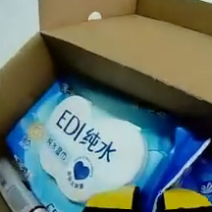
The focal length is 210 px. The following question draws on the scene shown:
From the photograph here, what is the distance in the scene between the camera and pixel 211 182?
4.12 inches

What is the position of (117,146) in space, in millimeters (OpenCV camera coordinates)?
(7, 28, 140)

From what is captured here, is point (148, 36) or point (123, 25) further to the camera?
point (123, 25)

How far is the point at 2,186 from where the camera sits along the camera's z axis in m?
0.178

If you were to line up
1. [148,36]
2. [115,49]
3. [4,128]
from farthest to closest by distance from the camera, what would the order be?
1. [4,128]
2. [148,36]
3. [115,49]

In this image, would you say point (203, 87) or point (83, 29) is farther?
point (83, 29)

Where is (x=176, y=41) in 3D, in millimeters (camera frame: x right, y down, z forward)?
(63, -59, 175)

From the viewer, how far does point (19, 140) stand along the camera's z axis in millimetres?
199

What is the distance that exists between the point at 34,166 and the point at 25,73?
0.291ft

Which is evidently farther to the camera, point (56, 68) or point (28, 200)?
point (56, 68)

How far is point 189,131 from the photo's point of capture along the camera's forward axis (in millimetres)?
115

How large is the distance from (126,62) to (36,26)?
1.197 ft

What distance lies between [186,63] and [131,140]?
6.5 centimetres

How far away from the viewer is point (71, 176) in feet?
0.492

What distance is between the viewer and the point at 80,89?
19.2 cm

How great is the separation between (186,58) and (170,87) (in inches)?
1.86

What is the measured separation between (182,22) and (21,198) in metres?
0.265

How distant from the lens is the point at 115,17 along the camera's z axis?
9.88 inches

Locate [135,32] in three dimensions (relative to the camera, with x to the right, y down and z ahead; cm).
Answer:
(2.8, -7.3, 19.2)

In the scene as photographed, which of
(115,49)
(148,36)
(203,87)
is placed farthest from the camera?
(148,36)

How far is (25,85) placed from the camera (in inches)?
7.96

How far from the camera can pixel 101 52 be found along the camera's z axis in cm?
14.2

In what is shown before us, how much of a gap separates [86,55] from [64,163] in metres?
0.086
